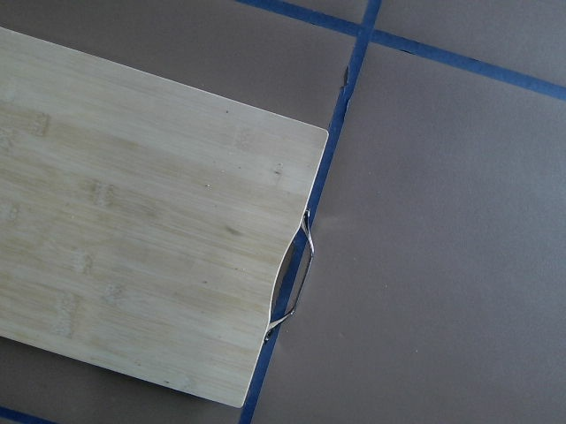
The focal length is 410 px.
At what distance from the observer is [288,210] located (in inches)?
13.10

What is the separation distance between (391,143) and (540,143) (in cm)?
12.4

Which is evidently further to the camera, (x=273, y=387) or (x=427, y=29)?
(x=273, y=387)

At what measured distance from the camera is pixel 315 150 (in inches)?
13.00

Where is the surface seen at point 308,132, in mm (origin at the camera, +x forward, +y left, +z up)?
(330, -19, 63)

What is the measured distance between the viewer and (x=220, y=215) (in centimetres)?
33.3

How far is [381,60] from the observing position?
333mm

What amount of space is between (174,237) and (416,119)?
0.220m

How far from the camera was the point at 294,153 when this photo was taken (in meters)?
0.330

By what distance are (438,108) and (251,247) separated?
0.628ft

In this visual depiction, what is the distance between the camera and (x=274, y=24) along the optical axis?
1.085 feet

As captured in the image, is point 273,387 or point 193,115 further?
point 273,387

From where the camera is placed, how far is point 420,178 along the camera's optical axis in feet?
1.117

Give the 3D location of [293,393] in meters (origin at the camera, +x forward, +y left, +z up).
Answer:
(0.354, -0.008, -0.159)

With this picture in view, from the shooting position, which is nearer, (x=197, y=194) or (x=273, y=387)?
(x=197, y=194)

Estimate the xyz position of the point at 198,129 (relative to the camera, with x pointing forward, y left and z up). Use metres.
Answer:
(0.329, 0.069, 0.066)

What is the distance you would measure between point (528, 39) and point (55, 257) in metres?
0.426

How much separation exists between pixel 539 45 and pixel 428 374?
291 mm

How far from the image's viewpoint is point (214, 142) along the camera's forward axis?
0.330 meters

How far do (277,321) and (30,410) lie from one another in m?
0.229

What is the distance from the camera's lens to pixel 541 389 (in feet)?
1.164
